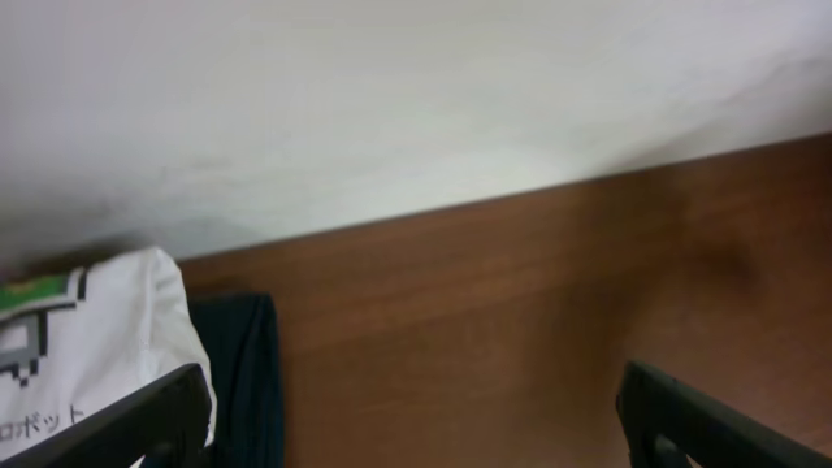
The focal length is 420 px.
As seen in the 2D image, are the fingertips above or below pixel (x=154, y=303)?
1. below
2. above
1
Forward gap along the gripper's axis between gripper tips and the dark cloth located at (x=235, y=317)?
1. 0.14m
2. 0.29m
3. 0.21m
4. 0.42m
2
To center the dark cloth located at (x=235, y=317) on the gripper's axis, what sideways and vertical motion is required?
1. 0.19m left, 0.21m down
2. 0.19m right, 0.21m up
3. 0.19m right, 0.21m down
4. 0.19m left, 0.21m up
1
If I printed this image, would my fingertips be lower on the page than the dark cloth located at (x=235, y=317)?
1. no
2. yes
2
